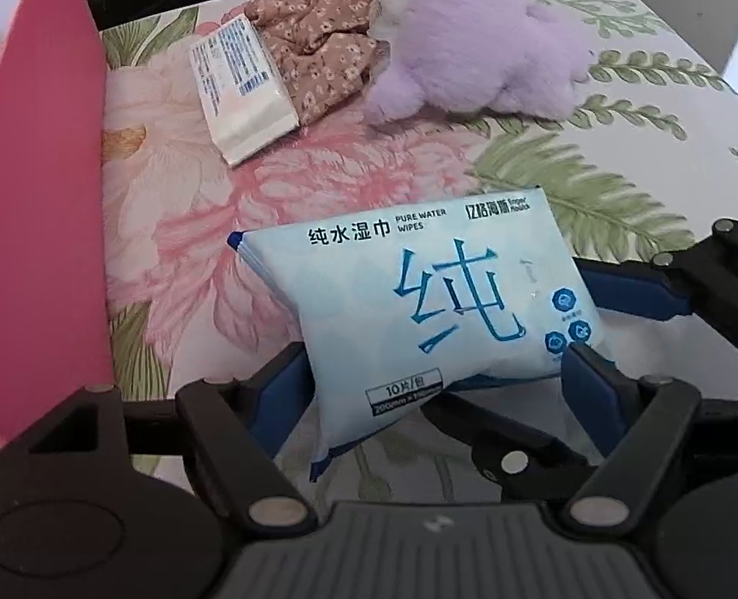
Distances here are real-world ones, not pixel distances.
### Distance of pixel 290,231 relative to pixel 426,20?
about 5 inches

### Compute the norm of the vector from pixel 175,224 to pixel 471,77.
about 6 inches

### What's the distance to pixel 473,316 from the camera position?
about 7 inches

